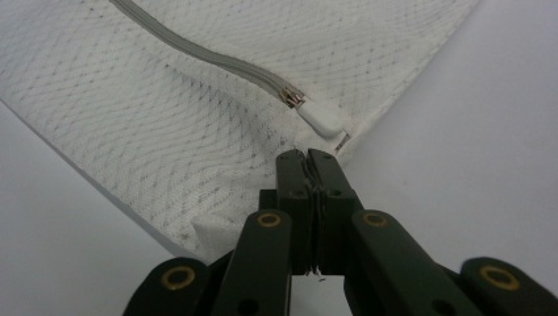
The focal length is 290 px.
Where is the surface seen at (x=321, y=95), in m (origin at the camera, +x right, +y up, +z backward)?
(0.022, 0.032, -0.148)

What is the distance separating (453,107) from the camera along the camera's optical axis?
0.541ft

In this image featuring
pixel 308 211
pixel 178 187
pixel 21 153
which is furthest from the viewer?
pixel 21 153

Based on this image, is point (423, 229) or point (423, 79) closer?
point (423, 229)

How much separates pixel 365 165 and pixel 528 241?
3.34 inches

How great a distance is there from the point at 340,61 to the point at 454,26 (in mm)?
90

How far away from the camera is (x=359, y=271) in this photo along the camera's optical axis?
0.212ft

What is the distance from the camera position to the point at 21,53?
0.16 meters

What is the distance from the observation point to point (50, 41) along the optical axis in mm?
166

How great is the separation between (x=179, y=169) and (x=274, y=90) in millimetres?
58

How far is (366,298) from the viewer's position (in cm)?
6.2

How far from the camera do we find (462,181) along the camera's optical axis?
0.488ft

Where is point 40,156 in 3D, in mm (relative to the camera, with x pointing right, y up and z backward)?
(-118, 1, -141)

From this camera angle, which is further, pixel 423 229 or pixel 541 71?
pixel 541 71

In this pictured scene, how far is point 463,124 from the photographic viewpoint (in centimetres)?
16.1

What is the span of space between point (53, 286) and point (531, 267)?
0.22 meters

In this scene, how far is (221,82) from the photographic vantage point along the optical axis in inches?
5.94

